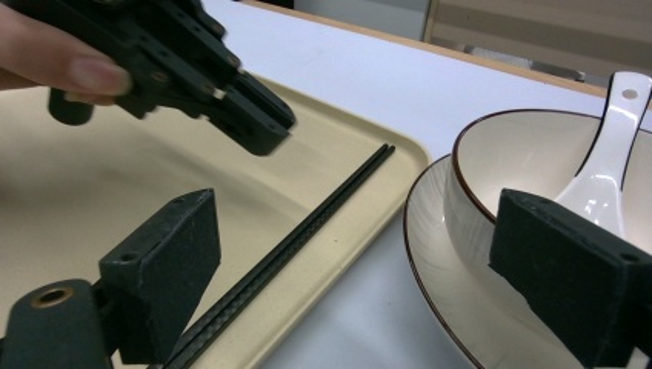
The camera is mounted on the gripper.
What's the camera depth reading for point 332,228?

The estimated depth of point 332,228 from the camera is 194 mm.

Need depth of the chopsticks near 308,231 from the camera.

The distance between the lens and the chopsticks near 308,231 is 188 mm.

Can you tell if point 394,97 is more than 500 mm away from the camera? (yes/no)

No.

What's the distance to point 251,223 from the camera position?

Point 251,223 lies at roughly 195 mm from the camera.

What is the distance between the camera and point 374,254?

Measured from the camera, point 374,254 is 184 mm away.

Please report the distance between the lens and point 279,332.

Measured from the camera, point 279,332 is 137 mm away.

